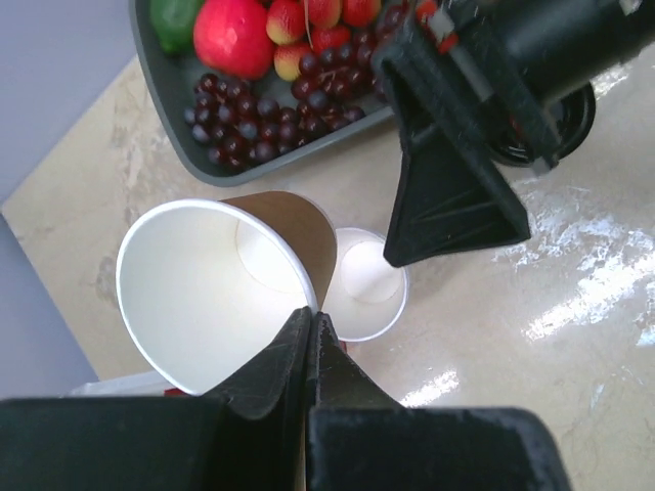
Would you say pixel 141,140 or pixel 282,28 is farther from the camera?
Pixel 141,140.
